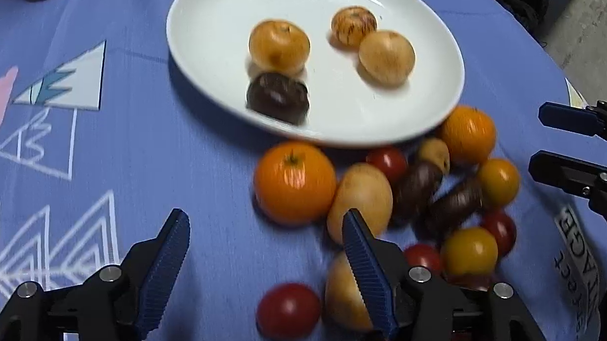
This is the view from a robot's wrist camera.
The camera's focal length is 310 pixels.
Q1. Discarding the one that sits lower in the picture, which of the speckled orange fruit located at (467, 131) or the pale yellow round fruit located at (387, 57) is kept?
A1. the pale yellow round fruit

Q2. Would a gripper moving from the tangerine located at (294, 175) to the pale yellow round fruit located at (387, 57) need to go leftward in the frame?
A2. no

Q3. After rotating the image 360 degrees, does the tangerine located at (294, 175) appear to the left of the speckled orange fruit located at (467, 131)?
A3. yes

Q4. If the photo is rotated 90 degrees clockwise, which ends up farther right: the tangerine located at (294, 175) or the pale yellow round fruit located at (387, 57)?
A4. the pale yellow round fruit

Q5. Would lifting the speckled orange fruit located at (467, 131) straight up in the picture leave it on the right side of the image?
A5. yes

